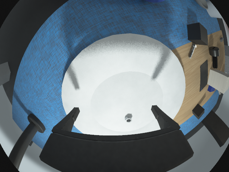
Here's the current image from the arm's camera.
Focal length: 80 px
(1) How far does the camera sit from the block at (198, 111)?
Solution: 14.3 cm.
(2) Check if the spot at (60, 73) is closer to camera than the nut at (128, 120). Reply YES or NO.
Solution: YES.
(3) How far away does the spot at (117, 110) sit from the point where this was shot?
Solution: 14.3 cm.
